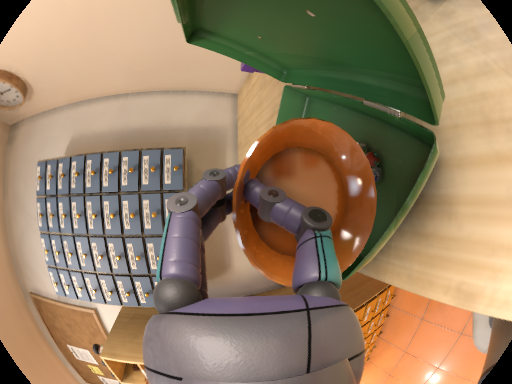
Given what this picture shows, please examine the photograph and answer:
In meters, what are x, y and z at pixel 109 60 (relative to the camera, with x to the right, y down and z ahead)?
(-0.505, -0.453, 0.340)

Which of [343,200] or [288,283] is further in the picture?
[343,200]

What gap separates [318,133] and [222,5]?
0.144 meters

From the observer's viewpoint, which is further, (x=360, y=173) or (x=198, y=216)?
(x=360, y=173)

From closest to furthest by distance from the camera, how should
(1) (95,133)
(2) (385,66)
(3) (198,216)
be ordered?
(3) (198,216), (2) (385,66), (1) (95,133)

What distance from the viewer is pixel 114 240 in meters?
0.440

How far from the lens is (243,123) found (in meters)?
0.666

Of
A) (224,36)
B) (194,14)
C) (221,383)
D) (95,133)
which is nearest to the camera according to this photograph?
(221,383)

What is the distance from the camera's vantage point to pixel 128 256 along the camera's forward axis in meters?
0.456

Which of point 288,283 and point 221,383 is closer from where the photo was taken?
point 221,383

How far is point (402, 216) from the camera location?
12.1 cm

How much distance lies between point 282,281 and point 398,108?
145mm

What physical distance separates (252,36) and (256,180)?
18.9 cm

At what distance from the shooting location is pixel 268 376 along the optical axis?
1.7cm

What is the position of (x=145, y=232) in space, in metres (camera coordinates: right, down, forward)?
(-0.352, 0.129, 0.482)

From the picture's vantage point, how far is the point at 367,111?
0.515 feet

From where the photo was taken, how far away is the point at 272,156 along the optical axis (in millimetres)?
108

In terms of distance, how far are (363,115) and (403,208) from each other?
13.2cm

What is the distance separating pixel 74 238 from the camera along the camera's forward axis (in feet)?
1.258

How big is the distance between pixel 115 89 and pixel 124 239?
2.093ft

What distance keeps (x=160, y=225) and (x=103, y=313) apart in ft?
2.268

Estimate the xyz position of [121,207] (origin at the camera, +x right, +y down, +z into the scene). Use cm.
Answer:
(-43.6, 5.0, 46.2)

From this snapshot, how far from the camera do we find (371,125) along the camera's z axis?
0.169 metres
